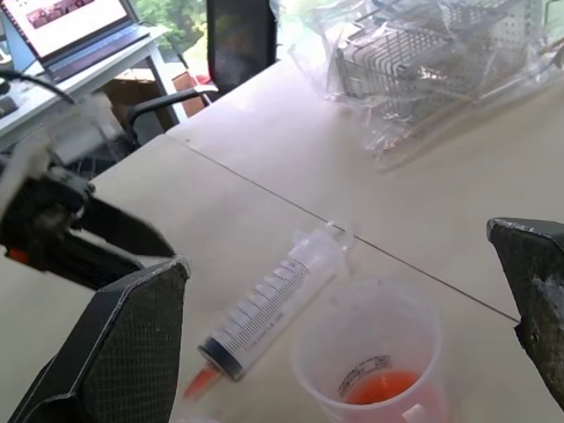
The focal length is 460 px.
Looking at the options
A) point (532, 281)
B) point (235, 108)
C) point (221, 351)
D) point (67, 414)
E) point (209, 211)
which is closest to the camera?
point (67, 414)

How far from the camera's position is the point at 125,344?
0.071 meters

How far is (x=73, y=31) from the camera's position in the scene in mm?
1605

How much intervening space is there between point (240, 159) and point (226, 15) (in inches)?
29.13

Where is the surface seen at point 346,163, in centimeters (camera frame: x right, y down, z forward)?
(7.3, -5.3, 51.0)

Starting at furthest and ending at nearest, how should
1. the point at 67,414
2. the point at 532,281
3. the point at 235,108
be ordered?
the point at 235,108, the point at 532,281, the point at 67,414

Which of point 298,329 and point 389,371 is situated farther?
point 298,329

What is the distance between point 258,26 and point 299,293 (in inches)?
32.47

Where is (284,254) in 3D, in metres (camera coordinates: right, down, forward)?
(0.003, 0.040, 0.425)

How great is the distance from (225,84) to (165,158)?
76.5 centimetres

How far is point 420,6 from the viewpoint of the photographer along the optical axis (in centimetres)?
53.1

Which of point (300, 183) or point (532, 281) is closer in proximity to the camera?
point (532, 281)

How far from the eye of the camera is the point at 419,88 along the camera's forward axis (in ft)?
1.582

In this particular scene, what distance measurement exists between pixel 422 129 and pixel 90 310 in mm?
452

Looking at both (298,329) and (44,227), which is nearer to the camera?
(44,227)

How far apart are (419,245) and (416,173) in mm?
104

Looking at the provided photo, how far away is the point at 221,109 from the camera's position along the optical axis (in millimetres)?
743

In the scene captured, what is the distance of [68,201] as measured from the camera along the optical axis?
285 millimetres

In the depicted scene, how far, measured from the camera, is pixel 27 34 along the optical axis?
154.4 centimetres

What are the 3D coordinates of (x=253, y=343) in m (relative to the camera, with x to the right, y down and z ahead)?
(-0.022, 0.100, 0.343)

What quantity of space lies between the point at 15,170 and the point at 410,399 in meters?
0.249

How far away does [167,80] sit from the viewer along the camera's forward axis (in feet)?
5.540

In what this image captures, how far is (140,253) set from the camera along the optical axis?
338 mm
